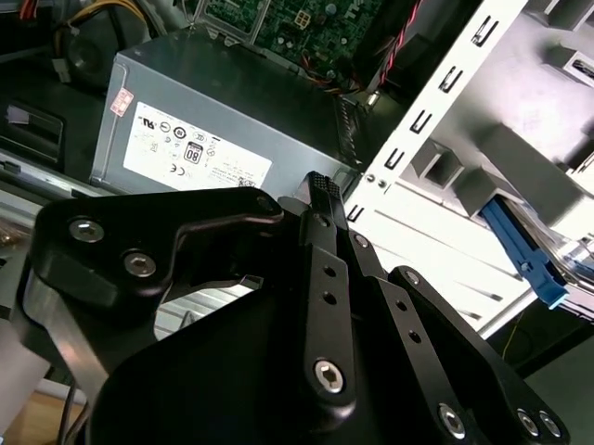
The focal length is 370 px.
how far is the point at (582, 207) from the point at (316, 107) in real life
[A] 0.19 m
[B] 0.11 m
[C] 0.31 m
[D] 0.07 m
A
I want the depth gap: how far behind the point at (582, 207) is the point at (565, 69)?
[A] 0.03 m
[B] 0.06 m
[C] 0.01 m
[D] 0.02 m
B
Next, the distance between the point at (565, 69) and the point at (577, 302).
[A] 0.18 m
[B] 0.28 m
A
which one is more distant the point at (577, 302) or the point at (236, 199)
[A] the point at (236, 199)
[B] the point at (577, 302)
B
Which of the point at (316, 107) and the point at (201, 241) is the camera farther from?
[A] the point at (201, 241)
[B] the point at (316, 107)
B
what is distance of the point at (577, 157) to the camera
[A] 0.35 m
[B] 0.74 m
A
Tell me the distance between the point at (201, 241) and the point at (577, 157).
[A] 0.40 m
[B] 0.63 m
A
